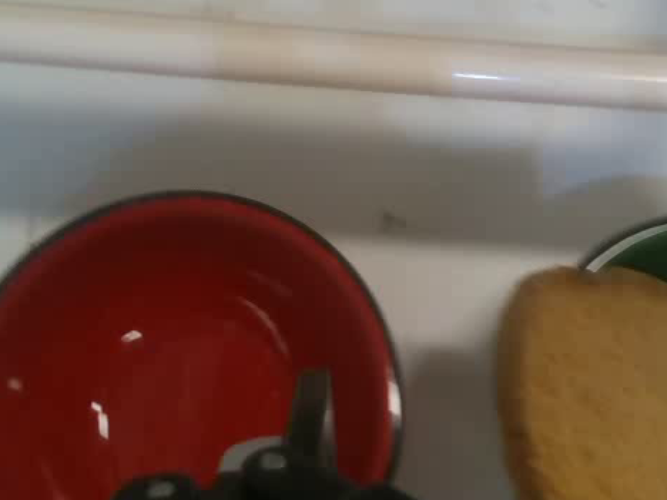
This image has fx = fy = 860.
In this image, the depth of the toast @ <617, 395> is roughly 29 centimetres.
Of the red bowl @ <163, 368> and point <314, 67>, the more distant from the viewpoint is the red bowl @ <163, 368>.
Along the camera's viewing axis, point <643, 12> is 42 centimetres out.
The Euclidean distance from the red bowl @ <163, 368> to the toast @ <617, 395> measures 18 centimetres.
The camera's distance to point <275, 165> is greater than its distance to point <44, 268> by 7 centimetres.
